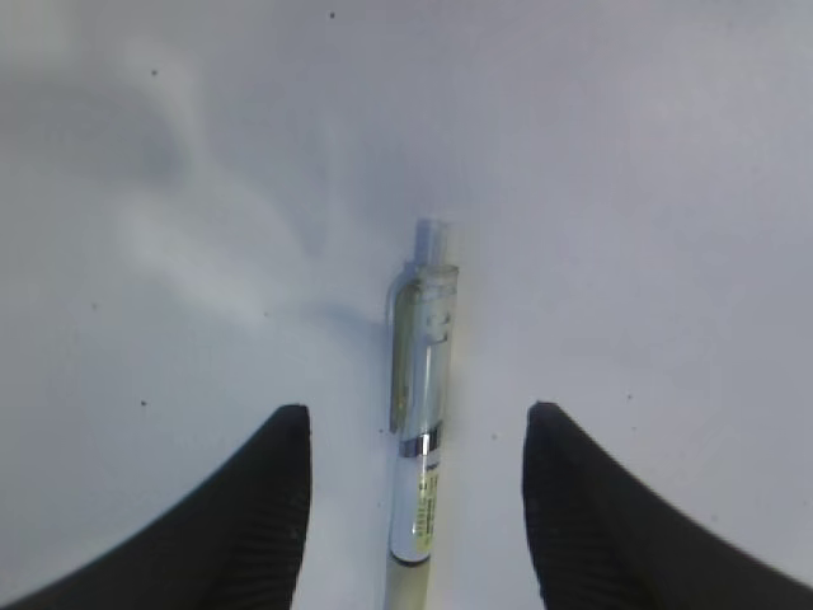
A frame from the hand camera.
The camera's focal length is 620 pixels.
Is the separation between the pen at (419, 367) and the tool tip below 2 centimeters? no
